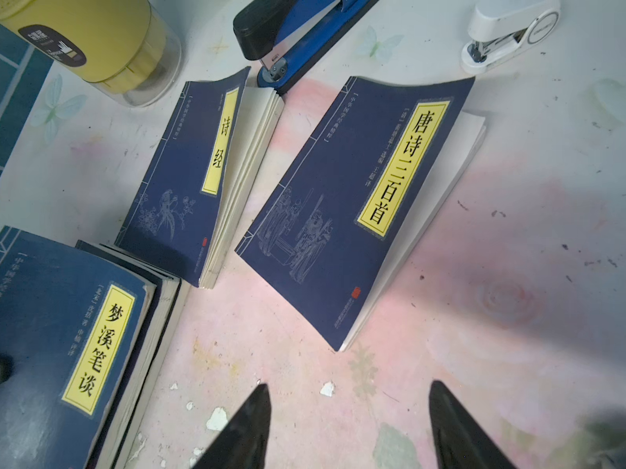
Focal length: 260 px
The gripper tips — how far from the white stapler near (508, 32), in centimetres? 25.2 cm
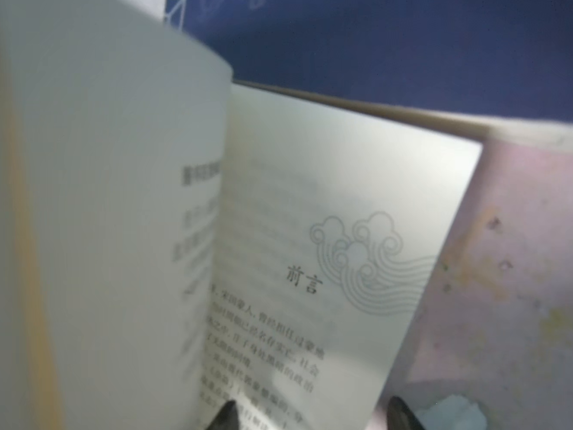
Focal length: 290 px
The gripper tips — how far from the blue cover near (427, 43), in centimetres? 10.3 cm
